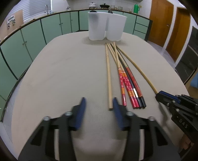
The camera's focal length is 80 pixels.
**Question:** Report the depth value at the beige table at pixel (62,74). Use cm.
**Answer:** The camera is 15.5 centimeters from the beige table at pixel (62,74).

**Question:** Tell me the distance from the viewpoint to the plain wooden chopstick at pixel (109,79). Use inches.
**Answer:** About 5.8 inches.

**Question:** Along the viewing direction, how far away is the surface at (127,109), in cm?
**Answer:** About 11.2 centimeters from the camera.

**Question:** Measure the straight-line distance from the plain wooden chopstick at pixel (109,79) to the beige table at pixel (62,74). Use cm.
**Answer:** Around 10.4 centimeters, point to point.

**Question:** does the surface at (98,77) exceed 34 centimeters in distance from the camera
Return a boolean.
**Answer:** False

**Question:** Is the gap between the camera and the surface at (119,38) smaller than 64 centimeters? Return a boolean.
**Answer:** True

